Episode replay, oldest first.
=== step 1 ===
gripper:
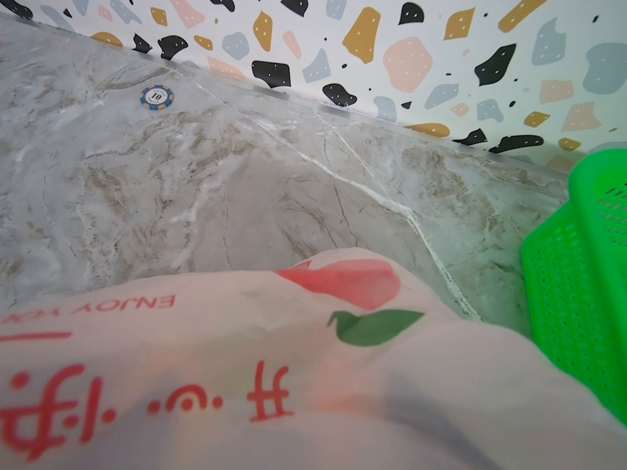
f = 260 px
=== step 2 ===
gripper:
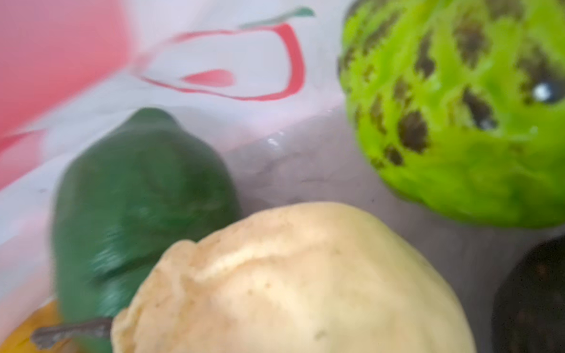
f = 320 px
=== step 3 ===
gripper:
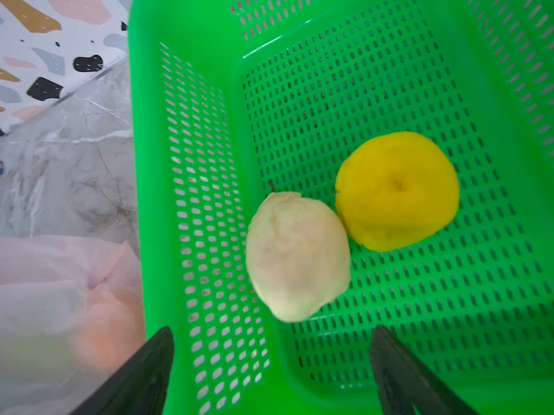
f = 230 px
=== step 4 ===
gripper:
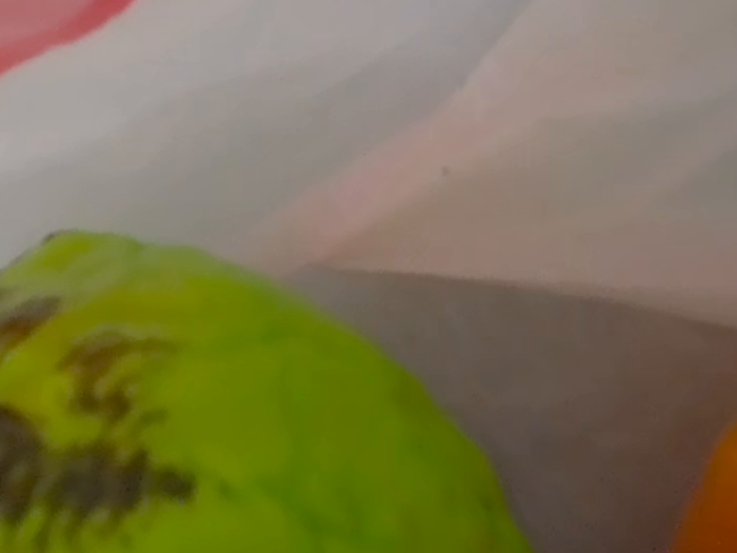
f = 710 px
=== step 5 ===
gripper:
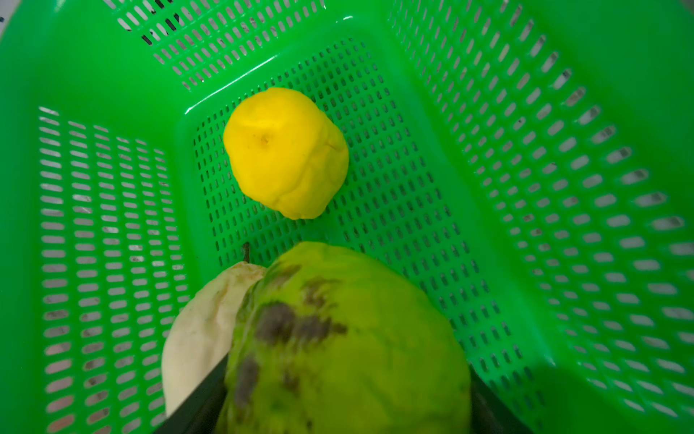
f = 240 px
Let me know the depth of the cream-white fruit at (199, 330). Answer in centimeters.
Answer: 11.7 centimetres, roughly.
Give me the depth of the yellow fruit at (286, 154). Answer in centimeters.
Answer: Approximately 12.2 centimetres.
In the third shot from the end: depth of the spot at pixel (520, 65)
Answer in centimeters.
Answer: 14.8 centimetres.
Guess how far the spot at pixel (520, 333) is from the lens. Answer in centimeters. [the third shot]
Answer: Looks like 14.4 centimetres.
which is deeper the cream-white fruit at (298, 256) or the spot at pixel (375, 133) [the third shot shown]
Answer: The spot at pixel (375, 133), I'd say.
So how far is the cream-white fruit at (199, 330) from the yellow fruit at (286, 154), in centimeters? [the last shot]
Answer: ~9.0 centimetres
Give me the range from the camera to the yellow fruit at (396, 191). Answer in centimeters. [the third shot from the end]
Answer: I'd say 12.7 centimetres.
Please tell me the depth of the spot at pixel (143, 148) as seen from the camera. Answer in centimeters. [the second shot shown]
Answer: 10.5 centimetres, roughly.
